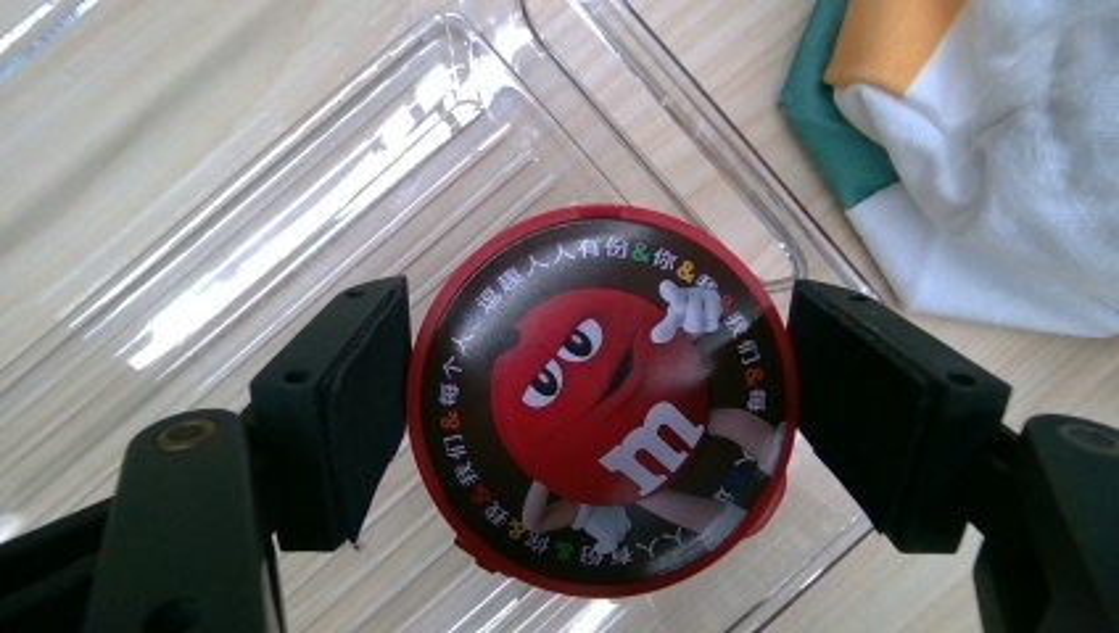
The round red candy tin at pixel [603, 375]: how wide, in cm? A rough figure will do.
Approximately 6 cm.
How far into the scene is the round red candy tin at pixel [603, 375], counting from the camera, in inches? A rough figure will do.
It's 3 in away.
